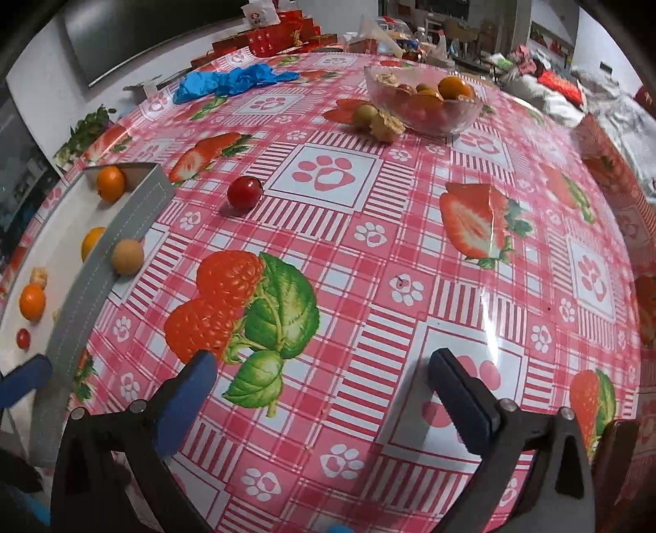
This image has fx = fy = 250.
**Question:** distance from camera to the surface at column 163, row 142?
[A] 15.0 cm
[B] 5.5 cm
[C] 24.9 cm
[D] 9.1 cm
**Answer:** C

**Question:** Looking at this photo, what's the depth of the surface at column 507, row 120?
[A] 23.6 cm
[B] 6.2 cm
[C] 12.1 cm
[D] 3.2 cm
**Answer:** A

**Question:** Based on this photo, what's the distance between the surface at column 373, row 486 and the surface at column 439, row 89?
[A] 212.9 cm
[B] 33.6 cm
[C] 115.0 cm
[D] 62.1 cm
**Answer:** B

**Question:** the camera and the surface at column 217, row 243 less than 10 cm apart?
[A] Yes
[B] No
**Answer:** B

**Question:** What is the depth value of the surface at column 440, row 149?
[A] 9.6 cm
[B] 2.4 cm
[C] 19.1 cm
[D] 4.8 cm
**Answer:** C

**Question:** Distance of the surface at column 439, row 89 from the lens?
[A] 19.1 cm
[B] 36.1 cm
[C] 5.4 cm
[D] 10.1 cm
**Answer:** A

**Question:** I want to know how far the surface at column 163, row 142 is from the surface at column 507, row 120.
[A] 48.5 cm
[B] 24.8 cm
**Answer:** A

